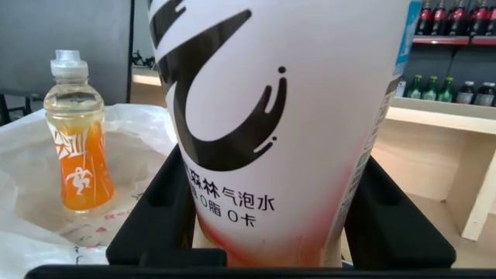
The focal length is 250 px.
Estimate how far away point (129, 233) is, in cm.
6.9
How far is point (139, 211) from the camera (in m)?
0.076
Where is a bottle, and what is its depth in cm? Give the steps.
Pixel: (73, 103)
Endpoints: (63, 50), (94, 215)
Size in the image = √((94 - 63)² + (215 - 50)²) = 168 px
True size ≈ 22.9 cm
Distance = focal length × true size / size in the image = 250 × 22.9 / 168 = 34.1 cm
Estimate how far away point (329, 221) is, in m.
0.075
